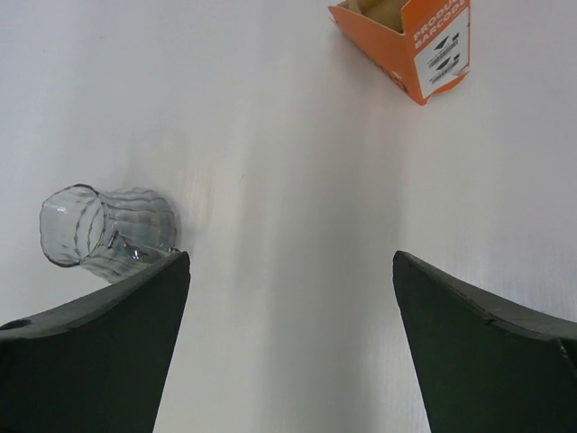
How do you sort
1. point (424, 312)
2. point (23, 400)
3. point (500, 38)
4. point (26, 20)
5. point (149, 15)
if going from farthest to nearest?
1. point (26, 20)
2. point (149, 15)
3. point (500, 38)
4. point (424, 312)
5. point (23, 400)

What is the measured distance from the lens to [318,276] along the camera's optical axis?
332mm

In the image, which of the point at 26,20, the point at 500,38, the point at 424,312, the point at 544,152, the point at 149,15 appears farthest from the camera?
the point at 26,20

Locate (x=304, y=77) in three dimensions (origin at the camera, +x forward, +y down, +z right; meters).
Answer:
(0.377, -0.152, 0.012)

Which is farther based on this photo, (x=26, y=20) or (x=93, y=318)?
(x=26, y=20)

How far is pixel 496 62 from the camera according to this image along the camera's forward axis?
0.320 metres

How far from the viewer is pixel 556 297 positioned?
0.273 metres

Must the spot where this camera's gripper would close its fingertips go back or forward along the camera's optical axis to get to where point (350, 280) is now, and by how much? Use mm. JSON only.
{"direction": "forward", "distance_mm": 173}

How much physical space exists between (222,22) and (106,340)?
1.432 ft

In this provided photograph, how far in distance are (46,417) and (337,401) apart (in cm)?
28.3

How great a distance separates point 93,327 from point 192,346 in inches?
11.95

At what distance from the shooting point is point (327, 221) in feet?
1.113

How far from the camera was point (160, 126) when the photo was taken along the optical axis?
42.3cm

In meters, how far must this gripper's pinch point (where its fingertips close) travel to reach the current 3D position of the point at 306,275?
0.190

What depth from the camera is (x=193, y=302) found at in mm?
366

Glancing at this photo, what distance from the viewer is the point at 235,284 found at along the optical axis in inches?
13.98

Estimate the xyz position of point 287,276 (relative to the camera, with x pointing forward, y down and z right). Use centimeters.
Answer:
(34.1, 5.6, -0.5)

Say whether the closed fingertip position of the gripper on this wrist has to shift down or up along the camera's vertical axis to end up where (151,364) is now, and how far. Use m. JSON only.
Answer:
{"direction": "down", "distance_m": 0.029}

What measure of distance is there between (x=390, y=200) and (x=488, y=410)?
26.0 cm

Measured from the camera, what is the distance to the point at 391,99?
1.127 feet

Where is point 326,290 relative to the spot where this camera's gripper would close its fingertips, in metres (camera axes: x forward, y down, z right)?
(0.178, 0.050, 0.033)

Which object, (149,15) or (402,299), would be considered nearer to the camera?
(402,299)

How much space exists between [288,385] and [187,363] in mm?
109

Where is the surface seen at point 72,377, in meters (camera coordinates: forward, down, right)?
(0.071, 0.032, -0.045)

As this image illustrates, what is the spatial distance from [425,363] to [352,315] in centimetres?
20.9

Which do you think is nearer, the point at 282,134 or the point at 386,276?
the point at 386,276

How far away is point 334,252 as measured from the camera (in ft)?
1.089
